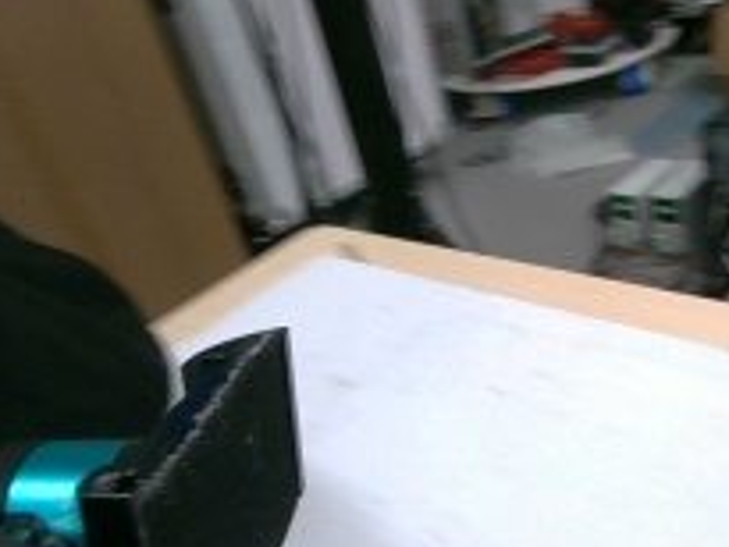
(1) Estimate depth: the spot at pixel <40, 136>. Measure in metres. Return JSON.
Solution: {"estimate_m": 1.800}
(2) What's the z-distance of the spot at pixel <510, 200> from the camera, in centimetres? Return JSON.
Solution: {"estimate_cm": 228.8}
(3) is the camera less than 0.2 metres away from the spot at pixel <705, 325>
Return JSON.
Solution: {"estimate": false}
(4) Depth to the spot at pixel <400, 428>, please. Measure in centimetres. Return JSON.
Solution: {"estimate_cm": 46.5}
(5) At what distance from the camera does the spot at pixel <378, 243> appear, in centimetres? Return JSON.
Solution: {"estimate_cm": 75.0}
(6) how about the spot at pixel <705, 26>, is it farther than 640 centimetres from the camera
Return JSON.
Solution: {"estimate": false}
